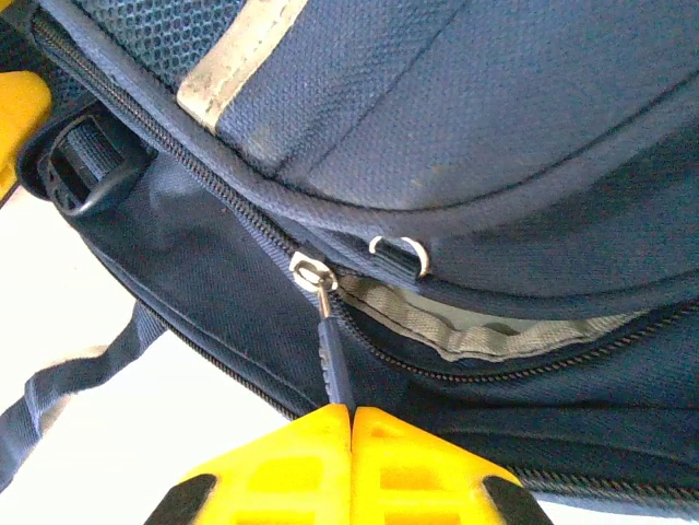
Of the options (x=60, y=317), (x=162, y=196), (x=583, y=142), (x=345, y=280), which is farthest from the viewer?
(x=60, y=317)

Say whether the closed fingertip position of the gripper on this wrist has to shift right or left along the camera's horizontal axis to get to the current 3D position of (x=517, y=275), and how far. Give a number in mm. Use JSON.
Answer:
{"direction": "right", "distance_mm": 39}

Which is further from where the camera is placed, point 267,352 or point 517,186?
point 267,352

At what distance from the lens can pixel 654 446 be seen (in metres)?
0.094

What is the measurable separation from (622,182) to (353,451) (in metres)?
0.076

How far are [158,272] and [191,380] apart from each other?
0.051 metres

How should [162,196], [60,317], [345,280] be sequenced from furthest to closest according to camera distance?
[60,317] → [162,196] → [345,280]

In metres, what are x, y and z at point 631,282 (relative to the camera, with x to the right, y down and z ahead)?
(0.064, 0.004, 0.096)

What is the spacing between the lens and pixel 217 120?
10.0 cm

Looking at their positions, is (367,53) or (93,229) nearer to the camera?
(367,53)

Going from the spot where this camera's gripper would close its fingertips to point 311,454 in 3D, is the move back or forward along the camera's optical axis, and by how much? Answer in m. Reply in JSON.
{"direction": "back", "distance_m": 0.022}

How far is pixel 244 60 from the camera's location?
0.095m

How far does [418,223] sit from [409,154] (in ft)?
0.048

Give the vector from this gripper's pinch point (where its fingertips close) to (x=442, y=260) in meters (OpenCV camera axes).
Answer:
(0.021, -0.037, 0.008)

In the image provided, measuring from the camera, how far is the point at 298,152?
96mm

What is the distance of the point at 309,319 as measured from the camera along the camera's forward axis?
0.141 metres

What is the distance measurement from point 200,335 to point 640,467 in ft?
0.409

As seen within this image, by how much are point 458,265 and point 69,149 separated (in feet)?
0.466

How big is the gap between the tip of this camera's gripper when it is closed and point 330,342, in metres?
0.023

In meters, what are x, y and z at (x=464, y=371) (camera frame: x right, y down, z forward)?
(0.031, 0.029, 0.117)

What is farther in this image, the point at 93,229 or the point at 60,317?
the point at 60,317

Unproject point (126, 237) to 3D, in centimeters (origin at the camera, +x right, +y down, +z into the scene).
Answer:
(-8.3, -1.0, 15.9)

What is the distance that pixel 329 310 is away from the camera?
116 millimetres

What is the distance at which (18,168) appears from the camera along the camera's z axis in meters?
0.167

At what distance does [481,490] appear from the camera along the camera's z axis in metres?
0.060

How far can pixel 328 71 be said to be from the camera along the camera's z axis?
8.9cm

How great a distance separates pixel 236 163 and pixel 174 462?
13.9 cm
